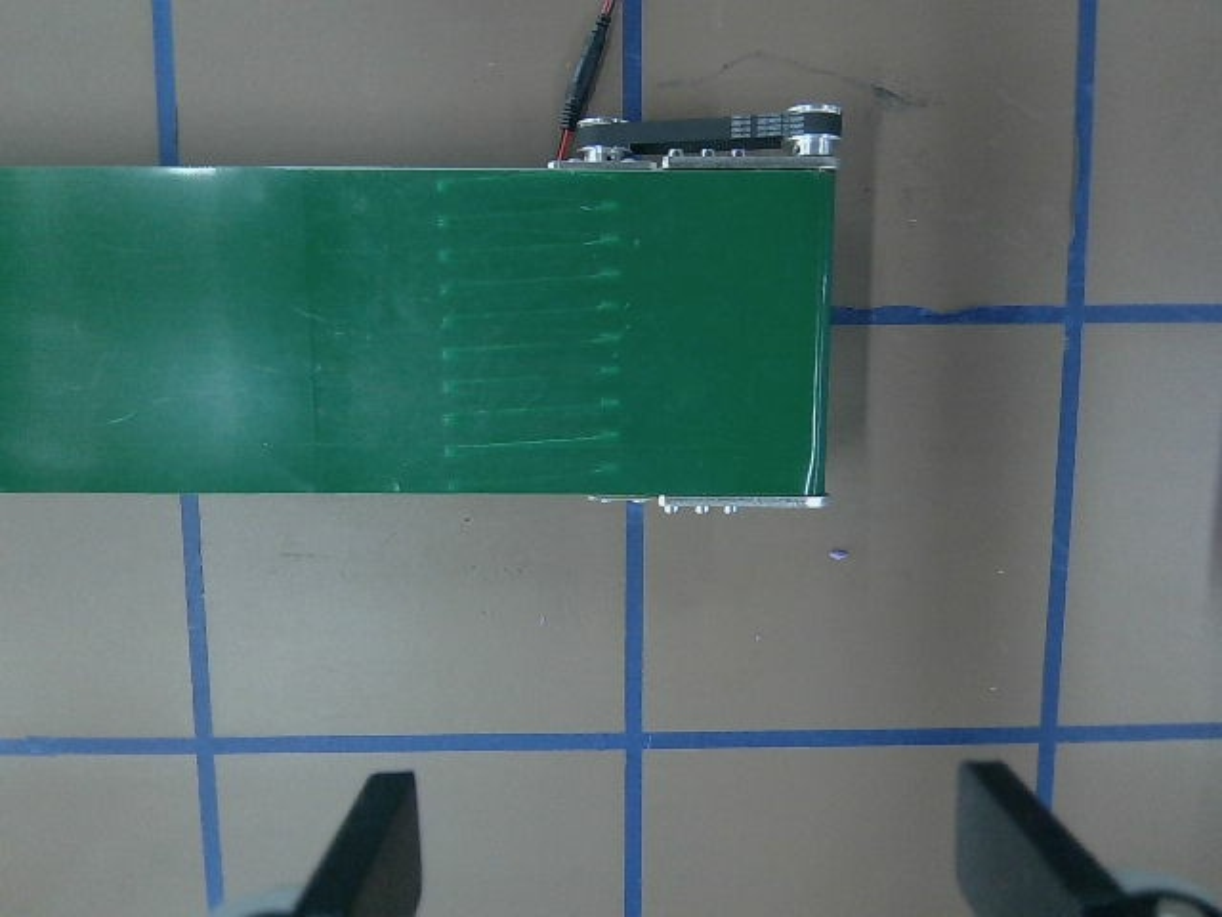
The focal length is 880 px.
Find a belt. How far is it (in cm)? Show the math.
Location: (419, 325)
Opposite edges: (417, 170), (417, 491)
Apparent size = 491 − 170 = 321 px
True size ≈ 14.6 cm
Distance = focal length × true size / apparent size = 880 × 14.6 / 321 = 40.0 cm
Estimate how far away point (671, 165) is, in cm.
39.6
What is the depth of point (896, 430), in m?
0.484
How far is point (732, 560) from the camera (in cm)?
49.2
